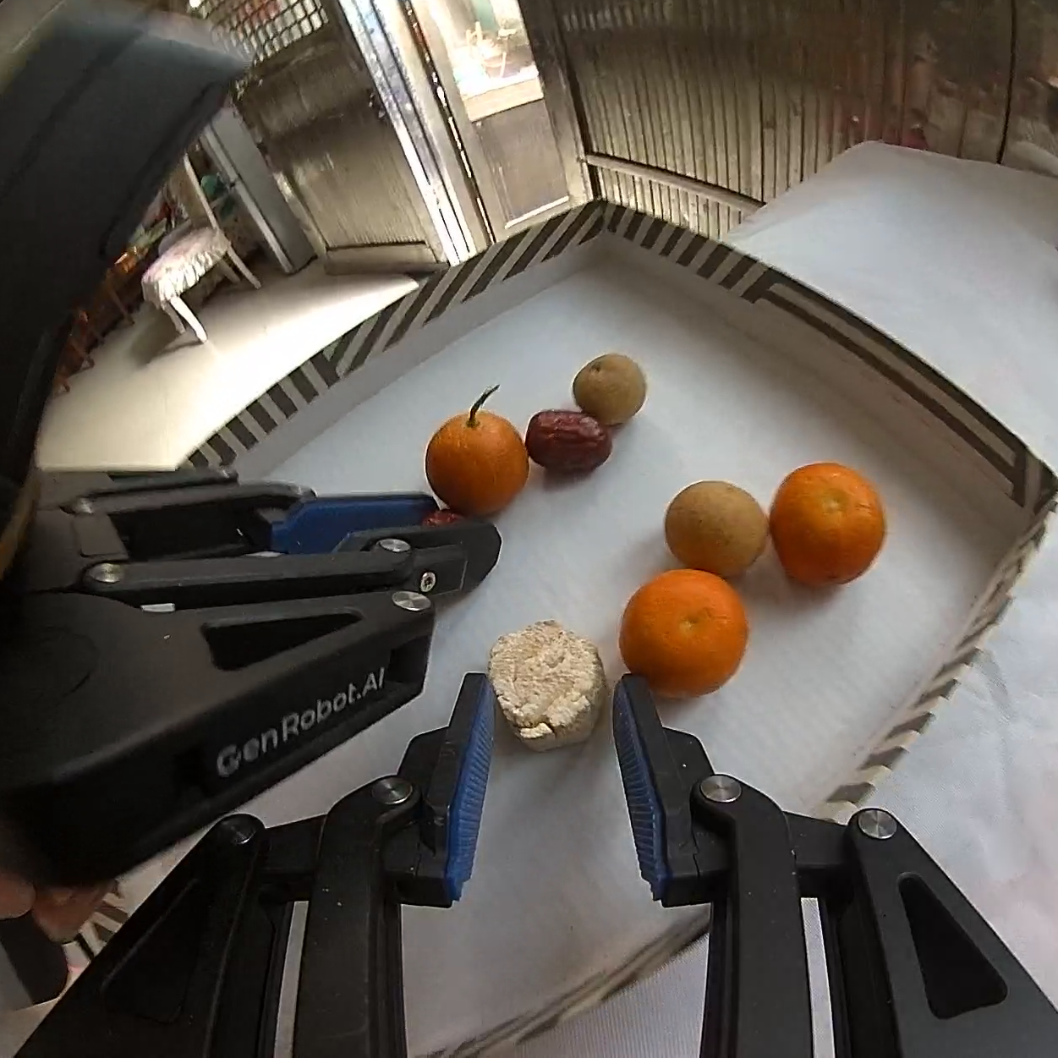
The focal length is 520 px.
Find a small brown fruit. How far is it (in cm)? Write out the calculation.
Location: (608, 387)
Edge pixels: (587, 364), (636, 413)
Span in pixels = √((636 − 587)² + (413 − 364)²) = 69 px
True span ≈ 2.2 cm
Depth = focal length × true span ÷ span in pixels = 520 × 2.2 ÷ 69 = 16.6 cm
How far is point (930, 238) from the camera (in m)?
0.204
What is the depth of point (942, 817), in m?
0.097
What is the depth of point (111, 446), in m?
1.905
